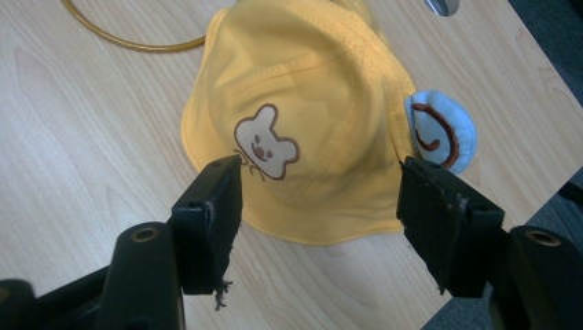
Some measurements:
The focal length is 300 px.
[request] So how far away from us is the point at <95, 140> in this picture? Use cm. Tell me briefly.
[reply] It's about 22.9 centimeters away.
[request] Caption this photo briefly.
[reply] Robot gripper over fabric item
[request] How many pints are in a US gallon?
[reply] There are 8 US pints in a US gallon.
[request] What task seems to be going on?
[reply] A gripper seems to be about to pick up or adjust a soft fabric item on a table.
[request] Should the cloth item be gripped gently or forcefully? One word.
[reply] Gently
